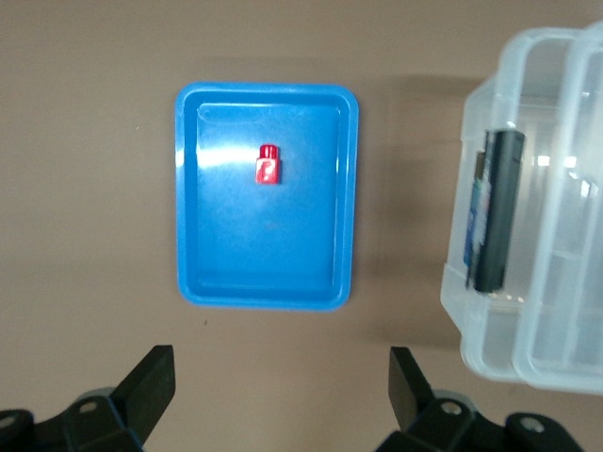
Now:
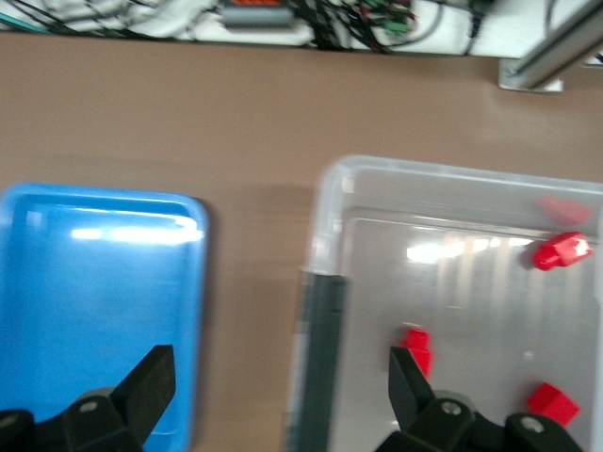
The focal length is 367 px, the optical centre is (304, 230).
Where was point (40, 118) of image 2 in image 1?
[197, 21]
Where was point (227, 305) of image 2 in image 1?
[373, 183]
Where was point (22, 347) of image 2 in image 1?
[201, 225]
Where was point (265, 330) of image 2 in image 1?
[404, 203]
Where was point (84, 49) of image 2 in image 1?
out of view
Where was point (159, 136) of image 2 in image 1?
[308, 33]
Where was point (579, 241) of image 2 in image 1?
out of view
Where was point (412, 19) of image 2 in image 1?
out of view
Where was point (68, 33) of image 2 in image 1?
out of view
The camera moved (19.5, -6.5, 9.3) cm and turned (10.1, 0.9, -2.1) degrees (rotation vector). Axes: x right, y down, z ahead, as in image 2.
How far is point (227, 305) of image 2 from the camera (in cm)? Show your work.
Same point in image 1: (373, 183)
Lens distortion: small
Corrected for the turn = (373, 183) rotated by (-10.1, -0.9, 2.1) degrees = (367, 250)
Parallax in x = 367 − 227 = 140 px
Pixels from centre = 367 − 304 = 63 px
Depth = (focal length × move right − pixels from centre × move ahead) / parallax = (367 × 19.5 − 63 × 9.3) / 140 = (7156.5 − 585.9) / 140 = 6570.6 / 140 = 46.9 cm
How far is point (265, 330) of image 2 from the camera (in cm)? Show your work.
Same point in image 1: (404, 203)
Lens distortion: small
Corrected for the turn = (404, 203) rotated by (-10.1, -0.9, 2.1) degrees = (398, 271)
Parallax in x = 398 − 265 = 133 px
Pixels from centre = 398 − 304 = 94 px
Depth = (focal length × move right − pixels from centre × move ahead) / parallax = (367 × 19.5 − 94 × 9.3) / 133 = (7156.5 − 874.2) / 133 = 6282.3 / 133 = 47.2 cm
